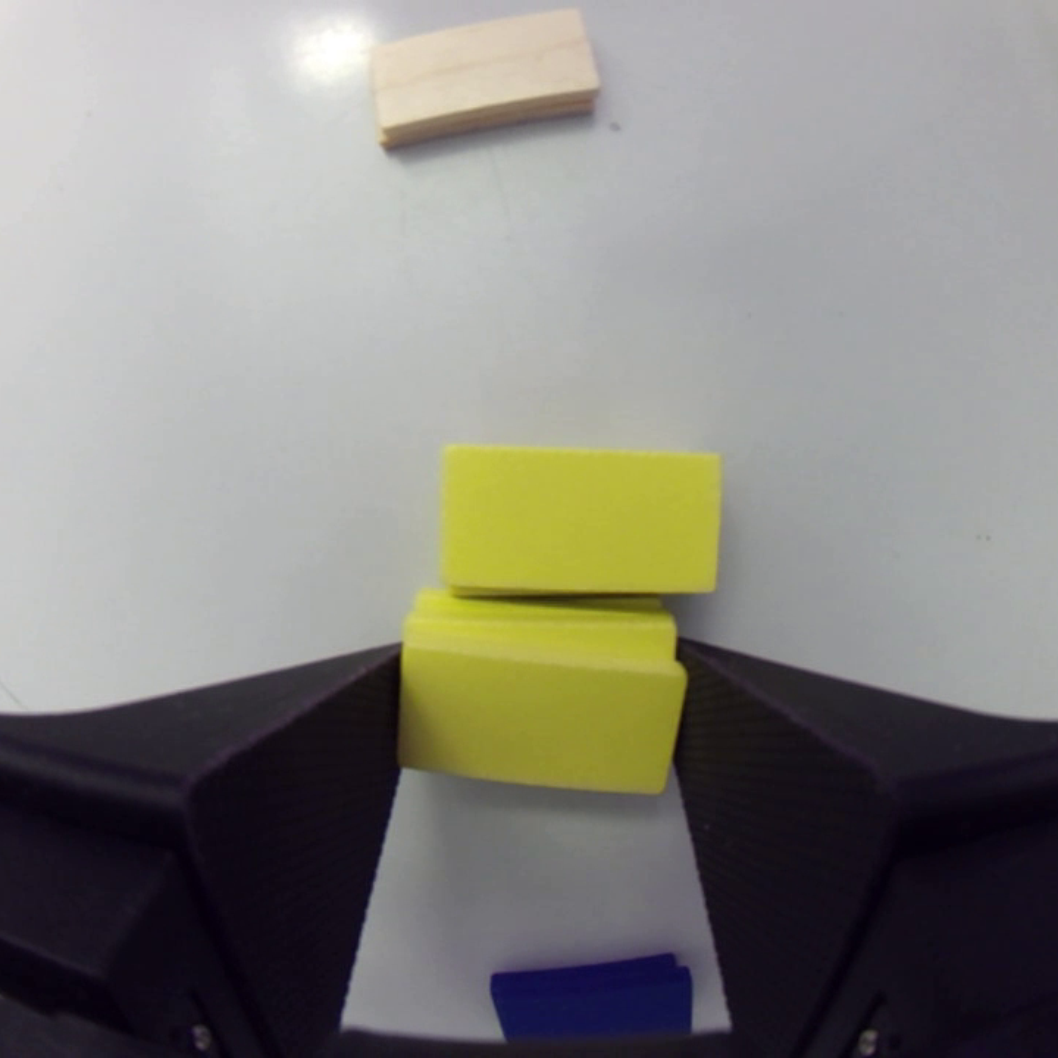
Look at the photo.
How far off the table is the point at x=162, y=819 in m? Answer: 0.073
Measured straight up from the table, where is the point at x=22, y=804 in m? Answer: 0.072
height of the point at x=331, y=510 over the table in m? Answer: 0.000
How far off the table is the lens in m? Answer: 0.114
